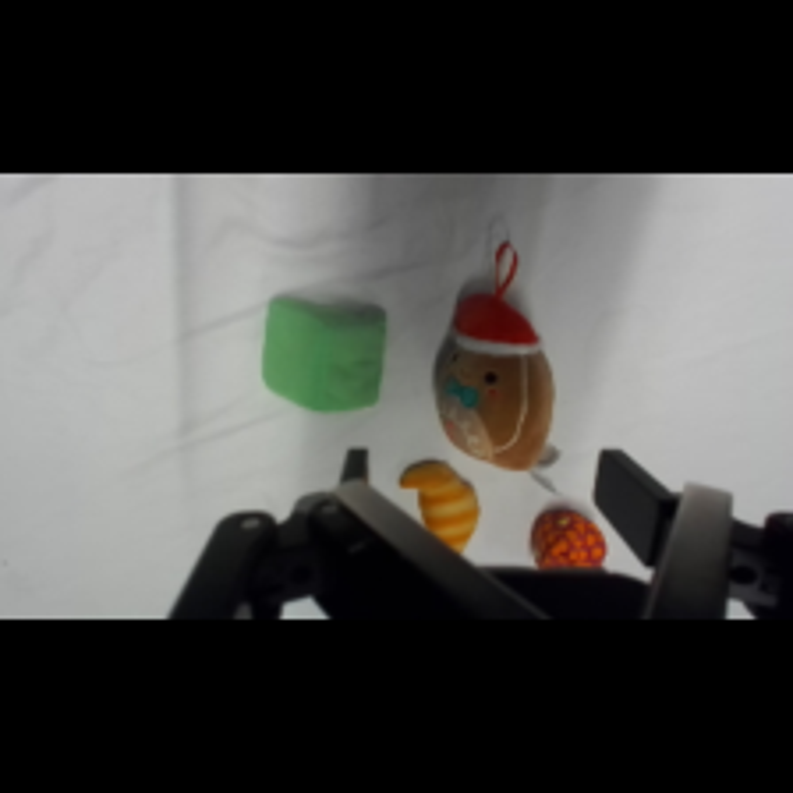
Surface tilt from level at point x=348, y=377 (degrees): 32 degrees
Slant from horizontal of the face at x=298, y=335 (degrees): 30 degrees
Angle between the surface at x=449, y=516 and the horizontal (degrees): 11 degrees
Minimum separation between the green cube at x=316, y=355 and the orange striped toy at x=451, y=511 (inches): 3.0 inches
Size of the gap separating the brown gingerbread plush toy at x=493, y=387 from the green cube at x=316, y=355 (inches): 1.8 inches
